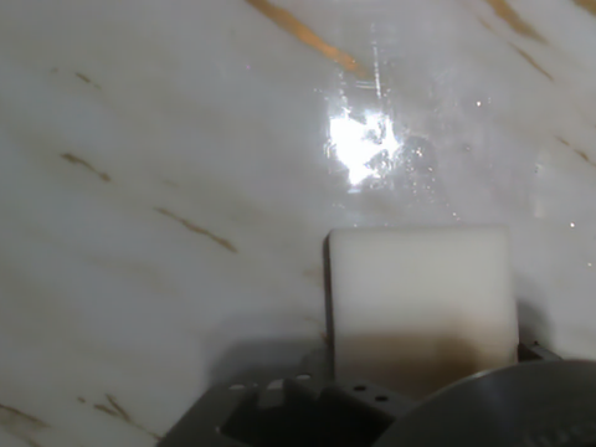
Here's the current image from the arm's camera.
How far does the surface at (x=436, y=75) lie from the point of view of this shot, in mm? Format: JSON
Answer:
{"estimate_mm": 236}
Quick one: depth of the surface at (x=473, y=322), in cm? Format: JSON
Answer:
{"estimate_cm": 20.5}
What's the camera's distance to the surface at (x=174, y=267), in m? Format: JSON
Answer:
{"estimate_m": 0.237}
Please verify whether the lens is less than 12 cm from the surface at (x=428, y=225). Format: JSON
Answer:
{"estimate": false}
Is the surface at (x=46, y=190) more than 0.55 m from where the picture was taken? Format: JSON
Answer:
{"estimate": false}
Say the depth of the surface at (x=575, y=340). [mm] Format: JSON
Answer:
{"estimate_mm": 229}
